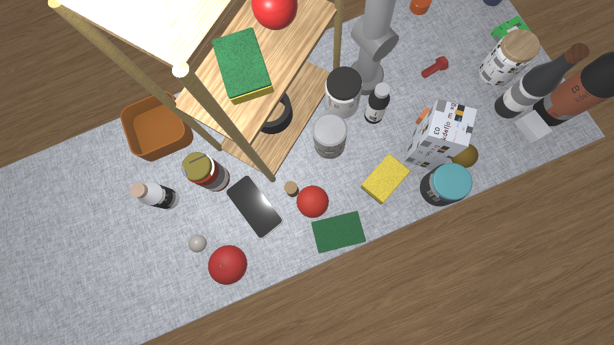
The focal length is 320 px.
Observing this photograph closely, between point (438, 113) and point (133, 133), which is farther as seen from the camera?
point (133, 133)

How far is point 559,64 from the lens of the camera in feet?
1.911

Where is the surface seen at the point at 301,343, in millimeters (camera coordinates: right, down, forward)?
(-24, 816, 1531)

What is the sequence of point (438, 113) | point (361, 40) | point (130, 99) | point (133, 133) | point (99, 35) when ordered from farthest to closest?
point (130, 99)
point (133, 133)
point (361, 40)
point (438, 113)
point (99, 35)

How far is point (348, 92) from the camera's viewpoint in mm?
689

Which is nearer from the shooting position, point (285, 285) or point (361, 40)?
point (361, 40)

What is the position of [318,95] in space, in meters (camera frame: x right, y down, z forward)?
(0.028, -0.192, 0.803)

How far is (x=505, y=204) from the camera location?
1.612 metres

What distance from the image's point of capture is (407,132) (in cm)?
77.9

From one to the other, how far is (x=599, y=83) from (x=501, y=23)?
324mm

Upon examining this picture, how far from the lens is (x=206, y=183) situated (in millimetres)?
681

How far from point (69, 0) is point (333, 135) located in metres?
0.468

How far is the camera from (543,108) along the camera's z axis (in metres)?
0.735

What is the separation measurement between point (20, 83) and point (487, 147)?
251.4 centimetres

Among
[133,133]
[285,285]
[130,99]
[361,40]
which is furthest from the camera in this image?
[130,99]

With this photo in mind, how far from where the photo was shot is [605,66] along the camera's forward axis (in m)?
0.575

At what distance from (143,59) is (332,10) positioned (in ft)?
5.719

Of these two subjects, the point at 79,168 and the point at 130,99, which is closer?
the point at 79,168

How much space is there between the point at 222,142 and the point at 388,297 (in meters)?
1.181

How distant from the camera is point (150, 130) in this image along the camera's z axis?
2.691 feet

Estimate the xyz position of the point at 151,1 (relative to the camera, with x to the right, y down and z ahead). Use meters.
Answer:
(-0.150, -0.165, 0.310)

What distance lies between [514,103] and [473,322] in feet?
3.964

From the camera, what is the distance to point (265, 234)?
0.739 metres
